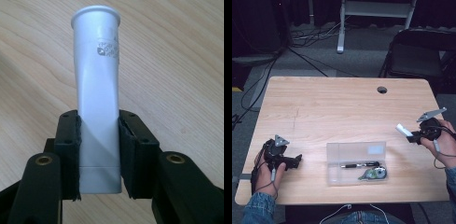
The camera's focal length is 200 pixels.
> How far into the scene is the spot at column 147, row 150, counting from the camera?
Options: 77mm | 39mm | 156mm
77mm
> How far into the scene is the small white tube located at column 97, row 89, counting from the camera?
Options: 48mm | 203mm | 98mm
98mm
> How far into the scene is the spot at column 14, row 215, counting from the camera?
Options: 23mm | 16mm | 32mm | 46mm
46mm
> How far into the scene is the spot at column 147, row 92, counting from the camera?
Options: 105mm | 202mm | 388mm | 54mm
202mm
> How far into the scene is the spot at column 149, row 60, counting from the camera?
Options: 212mm | 117mm | 385mm | 64mm
212mm
> How far into the scene is the spot at column 145, row 50, counting from the camera?
Options: 110mm | 215mm
215mm
> So how far away from us is the spot at column 146, row 205 in this picture?
Options: 346mm | 173mm
173mm
> Say the depth of the spot at column 193, row 114.
Options: 322mm | 203mm | 511mm | 128mm
203mm
